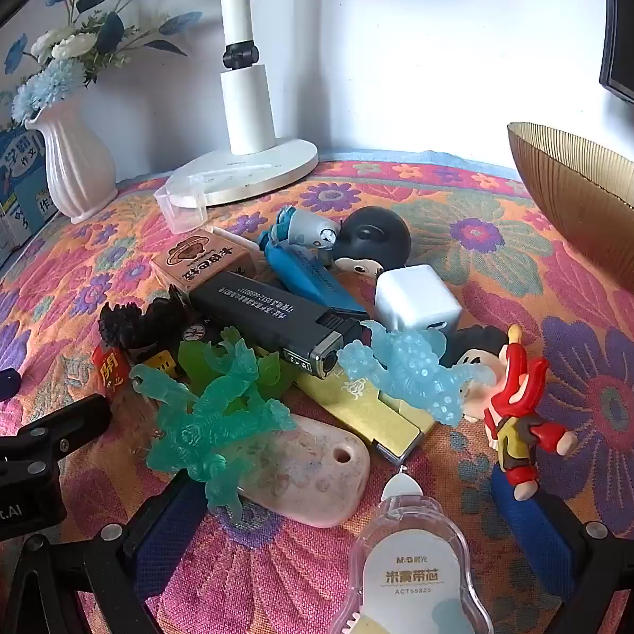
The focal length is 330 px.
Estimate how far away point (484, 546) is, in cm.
8.9
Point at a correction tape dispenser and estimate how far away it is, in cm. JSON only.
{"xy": [412, 590], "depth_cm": 7.1}
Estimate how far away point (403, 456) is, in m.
0.101
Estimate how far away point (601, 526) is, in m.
0.060
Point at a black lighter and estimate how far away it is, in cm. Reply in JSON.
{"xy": [269, 314], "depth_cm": 11.7}
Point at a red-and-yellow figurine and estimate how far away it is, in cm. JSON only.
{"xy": [517, 421], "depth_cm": 8.7}
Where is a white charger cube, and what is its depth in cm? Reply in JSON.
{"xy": [416, 304], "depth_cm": 12.0}
